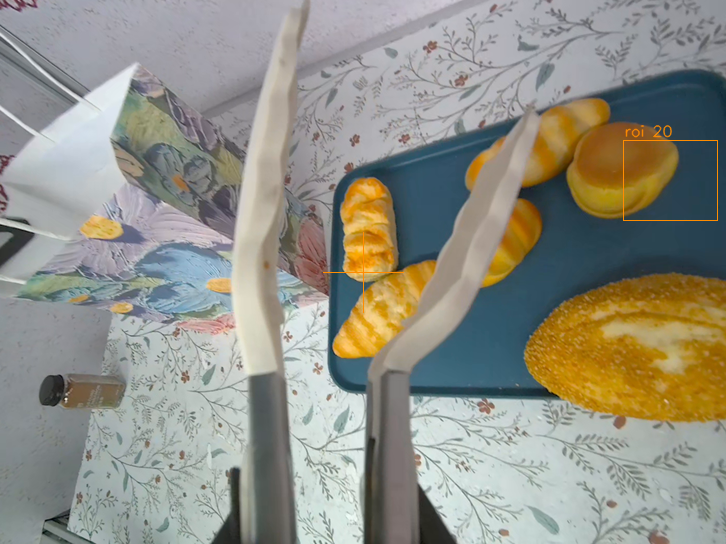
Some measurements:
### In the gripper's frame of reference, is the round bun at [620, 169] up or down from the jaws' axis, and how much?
Up: 2.1 inches

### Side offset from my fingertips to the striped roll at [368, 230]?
Right: 1.6 inches

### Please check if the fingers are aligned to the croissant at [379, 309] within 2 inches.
No

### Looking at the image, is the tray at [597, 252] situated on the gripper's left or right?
Right

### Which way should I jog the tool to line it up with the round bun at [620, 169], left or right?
Right

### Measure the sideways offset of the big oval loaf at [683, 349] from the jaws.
Right: 9.0 inches

